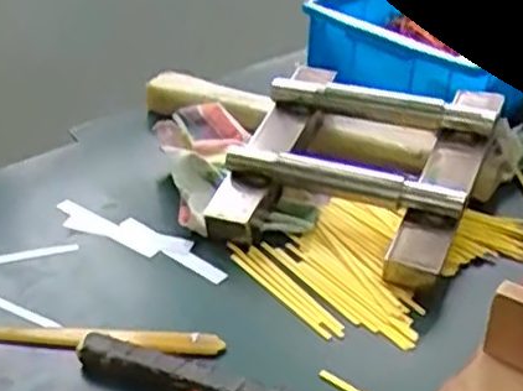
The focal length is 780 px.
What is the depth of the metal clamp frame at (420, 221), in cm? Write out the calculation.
Edges: (226, 155), (462, 214)
Actual span ≈ 19.4 cm
Span in the image = √((462 - 226)² + (214 - 155)²) = 243 px
Distance from the camera = focal length × actual span / span in the image = 780 × 19.4 / 243 = 62.3 cm
